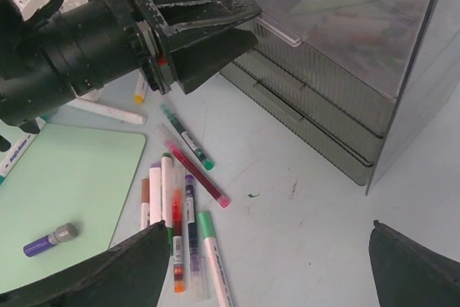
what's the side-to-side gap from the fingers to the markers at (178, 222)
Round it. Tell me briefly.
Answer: Just about 0.10 meters left.
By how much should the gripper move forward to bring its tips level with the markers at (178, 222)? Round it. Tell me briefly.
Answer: The markers at (178, 222): 0.14 meters.
